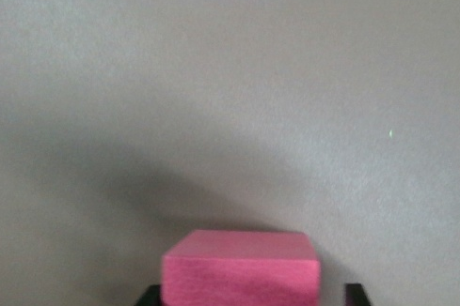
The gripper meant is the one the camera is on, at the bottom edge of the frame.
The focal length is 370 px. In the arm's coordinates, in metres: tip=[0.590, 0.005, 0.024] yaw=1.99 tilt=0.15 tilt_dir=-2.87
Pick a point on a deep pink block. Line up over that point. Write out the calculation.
Deep pink block: pixel (239, 291)
Going straight down, the gripper lands at: (256, 294)
Gap right in the image ≈ -0.006 m
Gap up in the image ≈ 0.011 m
Image right, in the arm's axes = (cos(yaw), sin(yaw)) = (cos(1.99), sin(1.99)) = (-0.407, 0.913)
Image up, in the arm's axes = (-sin(yaw), cos(yaw)) = (-0.913, -0.407)
Move = gap right × image right + gap up × image up = -0.006 × (-0.407, 0.913) + 0.011 × (-0.913, -0.407) = (-0.008, -0.010) m
New position = tip + move = (0.590, 0.005) + (-0.008, -0.010) = (0.582, -0.005) m
Distance to move = √((-0.008)² + (-0.010)²) = 0.013 m
Lined up before moving (within 0.02 m)? 0.013 < 0.02, so yes
